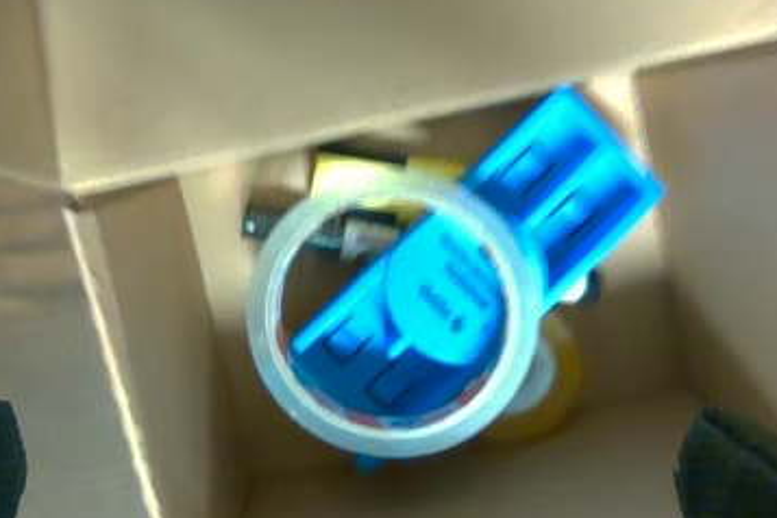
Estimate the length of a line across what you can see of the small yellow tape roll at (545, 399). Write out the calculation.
True span ≈ 4.5 cm
Opposite edges: (516, 441), (573, 335)
Span in the image = √((573 - 516)² + (441 - 335)²) = 120 px
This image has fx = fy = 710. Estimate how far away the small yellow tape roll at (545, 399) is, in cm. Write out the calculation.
Depth = focal length × true span / span in the image = 710 × 4.5 / 120 = 26.6 cm
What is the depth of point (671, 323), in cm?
28.2
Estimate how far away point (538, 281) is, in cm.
23.1
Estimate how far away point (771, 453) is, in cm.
7.7
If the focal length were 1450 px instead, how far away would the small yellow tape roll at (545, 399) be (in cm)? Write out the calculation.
Depth = focal length × true span / span in the image = 1450 × 4.5 / 120 = 54.4 cm
